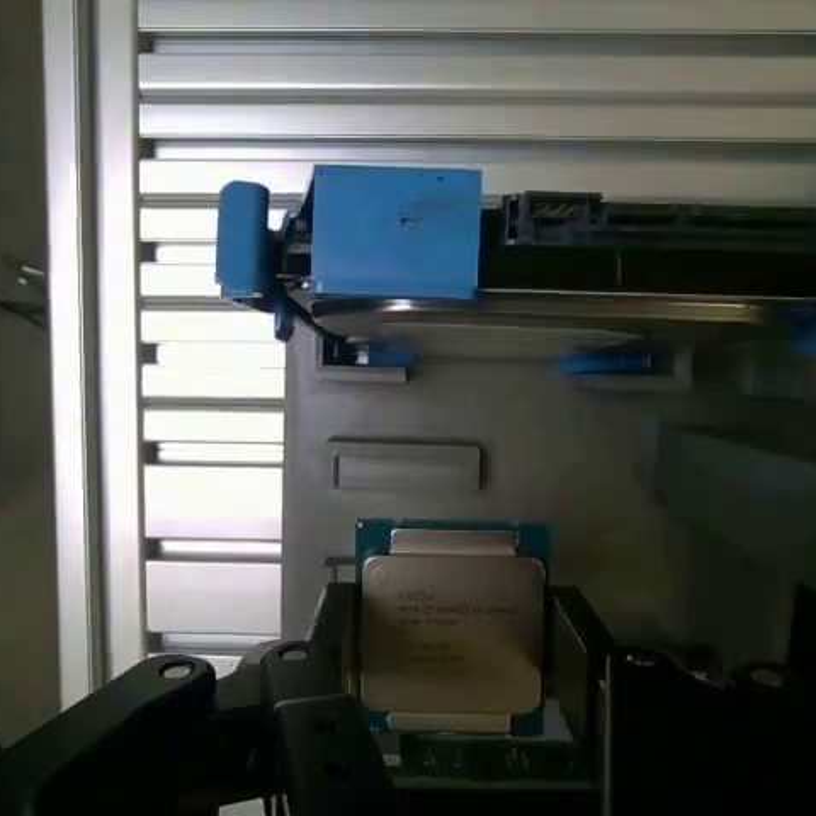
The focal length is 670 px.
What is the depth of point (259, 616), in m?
0.27
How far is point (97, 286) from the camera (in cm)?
26.8
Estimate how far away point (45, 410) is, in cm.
108.6
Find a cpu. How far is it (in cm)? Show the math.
Pixel: (451, 633)
Opposite edges: (447, 730), (452, 523)
Size in the image = sqrt((452 - 447)**2 + (730 - 523)**2) = 207 px
Actual size ~ 4.4 cm
Depth = focal length * actual size / size in the image = 670 * 4.4 / 207 = 14.2 cm
